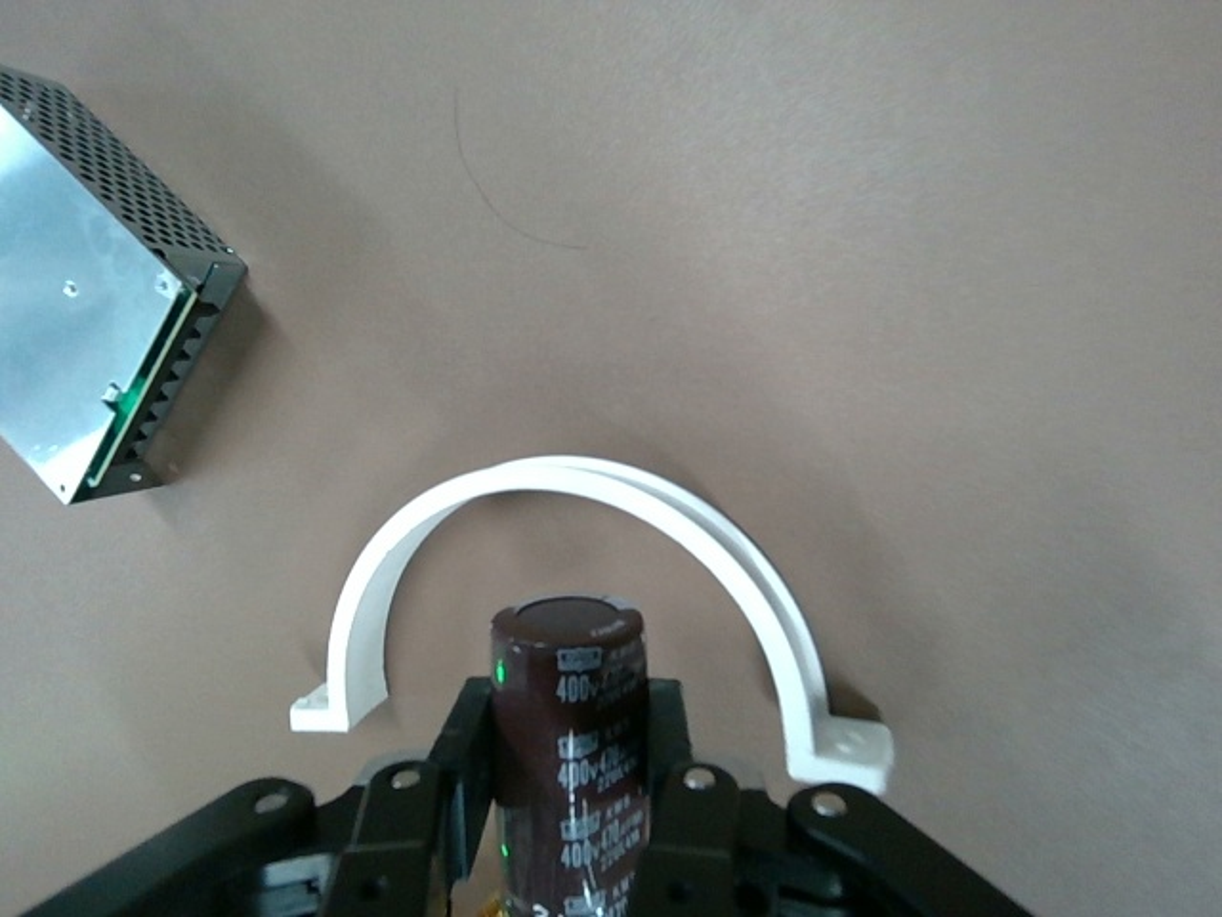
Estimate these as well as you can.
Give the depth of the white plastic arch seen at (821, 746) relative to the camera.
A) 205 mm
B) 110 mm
A) 205 mm
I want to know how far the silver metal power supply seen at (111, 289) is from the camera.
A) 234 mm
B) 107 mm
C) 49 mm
A) 234 mm
